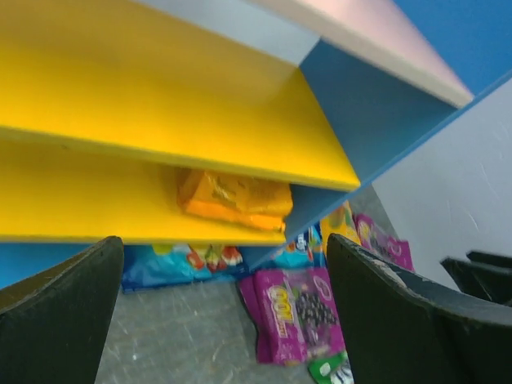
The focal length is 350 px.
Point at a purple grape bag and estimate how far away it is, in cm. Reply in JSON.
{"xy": [287, 296], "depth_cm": 52.1}
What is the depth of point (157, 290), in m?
0.495
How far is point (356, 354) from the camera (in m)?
0.114
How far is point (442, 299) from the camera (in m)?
0.079
